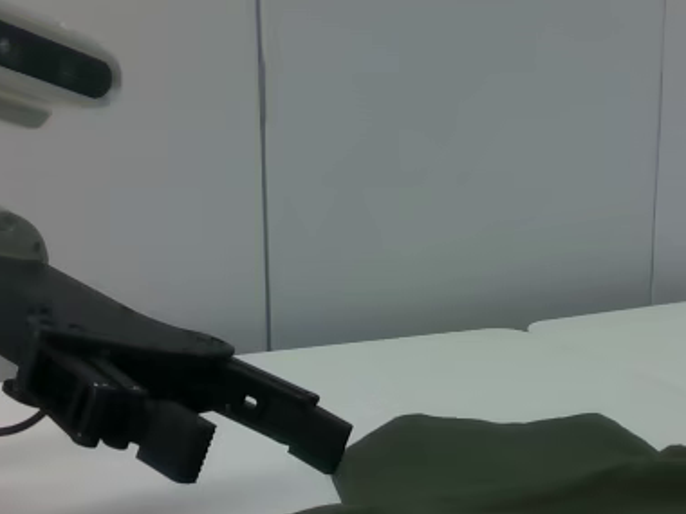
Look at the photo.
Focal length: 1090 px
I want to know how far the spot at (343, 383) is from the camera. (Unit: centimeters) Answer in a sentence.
Along the camera's viewing axis, the spot at (343, 383) is 77.6 cm out.
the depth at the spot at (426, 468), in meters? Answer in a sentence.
Looking through the camera, the spot at (426, 468) is about 0.584 m away.
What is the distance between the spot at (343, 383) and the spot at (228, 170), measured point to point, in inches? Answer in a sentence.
The spot at (343, 383) and the spot at (228, 170) sit about 8.6 in from each other.
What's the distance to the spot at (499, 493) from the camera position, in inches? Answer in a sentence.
Looking through the camera, the spot at (499, 493) is about 21.0 in away.
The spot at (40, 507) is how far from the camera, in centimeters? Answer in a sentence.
The z-distance from the camera to the spot at (40, 507) is 56.9 cm.
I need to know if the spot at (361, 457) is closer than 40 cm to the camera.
No
